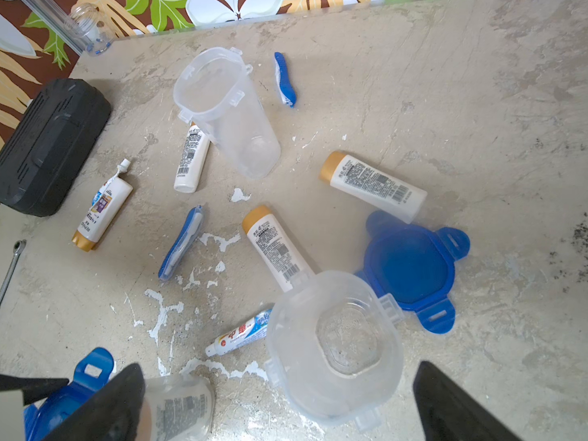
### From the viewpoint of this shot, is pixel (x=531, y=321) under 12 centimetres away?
no

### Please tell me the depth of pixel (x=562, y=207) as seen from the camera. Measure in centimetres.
28.5 centimetres.

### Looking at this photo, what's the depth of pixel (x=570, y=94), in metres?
Close to 0.320 metres.

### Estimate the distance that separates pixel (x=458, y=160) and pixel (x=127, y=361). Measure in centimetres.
roughly 47.5 centimetres

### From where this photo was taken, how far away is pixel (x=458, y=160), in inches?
Its depth is about 12.8 inches.

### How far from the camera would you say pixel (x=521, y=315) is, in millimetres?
The camera is 263 millimetres from pixel (x=521, y=315).

